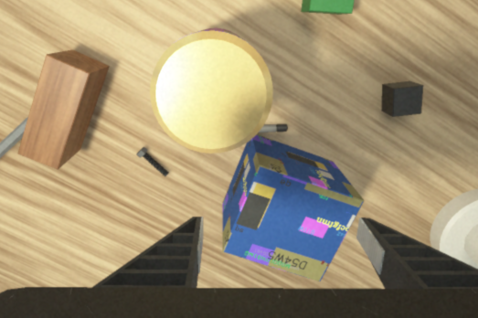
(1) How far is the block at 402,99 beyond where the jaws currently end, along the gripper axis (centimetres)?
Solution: I'd say 16.0 centimetres.
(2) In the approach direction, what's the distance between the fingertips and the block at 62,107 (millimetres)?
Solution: Estimated 133 millimetres.
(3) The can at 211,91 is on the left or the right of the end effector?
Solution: Should be left.
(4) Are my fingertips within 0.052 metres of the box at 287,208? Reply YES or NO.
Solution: NO.
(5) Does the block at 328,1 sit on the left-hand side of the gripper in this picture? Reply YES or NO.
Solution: NO.
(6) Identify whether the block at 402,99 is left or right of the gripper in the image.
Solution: I'm going with right.
